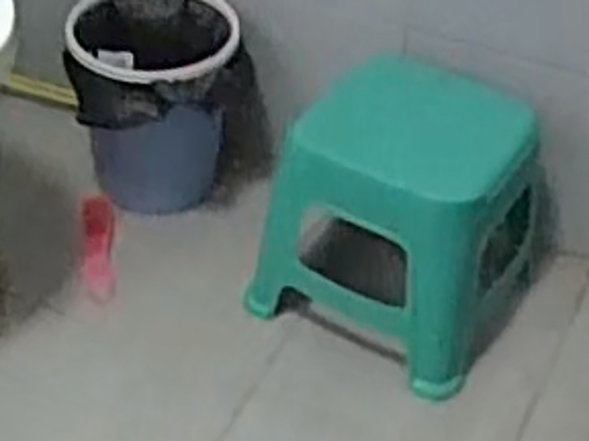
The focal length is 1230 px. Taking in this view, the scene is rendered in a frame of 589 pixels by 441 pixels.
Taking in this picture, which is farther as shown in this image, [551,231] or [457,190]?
[551,231]

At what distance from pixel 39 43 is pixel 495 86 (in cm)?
64.4

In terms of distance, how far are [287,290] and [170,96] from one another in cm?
25.5

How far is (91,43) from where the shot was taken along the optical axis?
4.659ft

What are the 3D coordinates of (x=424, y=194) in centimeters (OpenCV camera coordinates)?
(13.1, -2.6, 125.2)

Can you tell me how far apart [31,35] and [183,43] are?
295mm

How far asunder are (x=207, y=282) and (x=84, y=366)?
0.630ft

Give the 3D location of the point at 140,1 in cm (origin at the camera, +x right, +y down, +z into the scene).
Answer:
(-18.1, -25.7, 143.7)

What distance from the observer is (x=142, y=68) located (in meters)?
1.399

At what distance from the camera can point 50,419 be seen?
4.187 ft

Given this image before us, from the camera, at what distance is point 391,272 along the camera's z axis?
1.332 m

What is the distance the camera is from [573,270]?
147.0 cm

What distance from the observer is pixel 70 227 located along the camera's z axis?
1.424m

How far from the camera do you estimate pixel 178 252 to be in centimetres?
147.1

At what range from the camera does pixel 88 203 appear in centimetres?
144.9

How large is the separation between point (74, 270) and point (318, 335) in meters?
0.291

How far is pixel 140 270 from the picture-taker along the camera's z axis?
4.727 ft

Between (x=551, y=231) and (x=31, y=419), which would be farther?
(x=551, y=231)

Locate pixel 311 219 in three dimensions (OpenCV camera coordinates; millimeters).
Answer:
(18, -1, 1292)

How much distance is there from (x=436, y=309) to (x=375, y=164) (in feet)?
0.672
